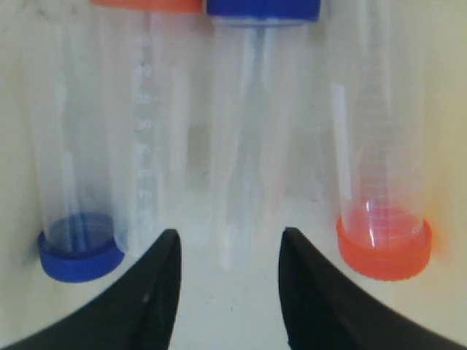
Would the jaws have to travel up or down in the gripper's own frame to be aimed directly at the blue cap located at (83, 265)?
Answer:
down
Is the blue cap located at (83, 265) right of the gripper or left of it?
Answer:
left
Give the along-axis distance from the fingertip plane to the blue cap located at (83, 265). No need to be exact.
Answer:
roughly 1 inch
